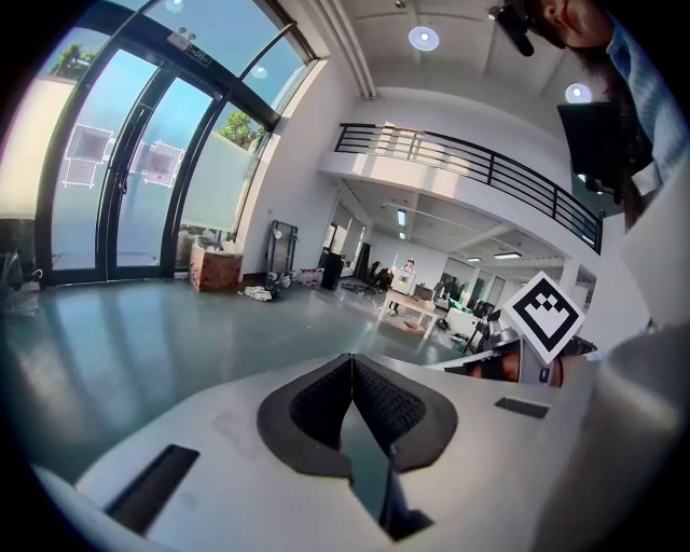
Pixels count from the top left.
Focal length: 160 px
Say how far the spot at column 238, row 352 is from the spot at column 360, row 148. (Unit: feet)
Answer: 12.4 ft
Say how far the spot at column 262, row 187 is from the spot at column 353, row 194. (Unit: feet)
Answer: 9.9 ft
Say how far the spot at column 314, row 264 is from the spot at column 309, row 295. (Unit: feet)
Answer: 4.8 ft
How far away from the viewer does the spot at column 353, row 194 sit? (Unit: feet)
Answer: 14.8 ft
